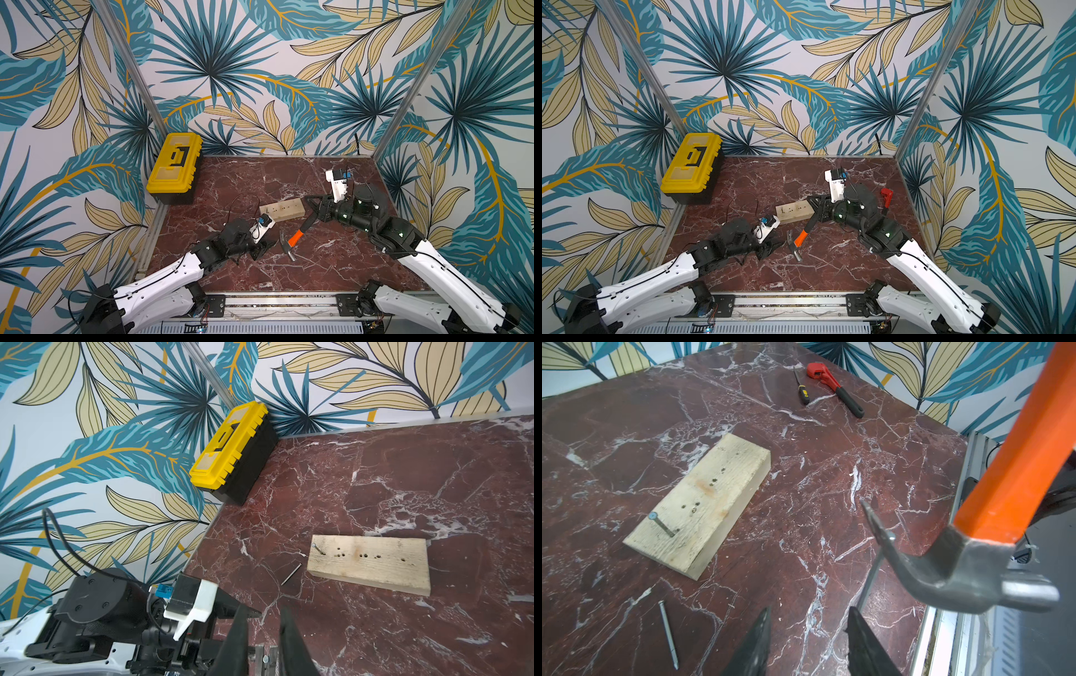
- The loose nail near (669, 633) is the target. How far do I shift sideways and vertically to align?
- left: 15.2 centimetres, then down: 11.8 centimetres
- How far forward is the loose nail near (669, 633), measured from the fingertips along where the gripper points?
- around 6.2 centimetres
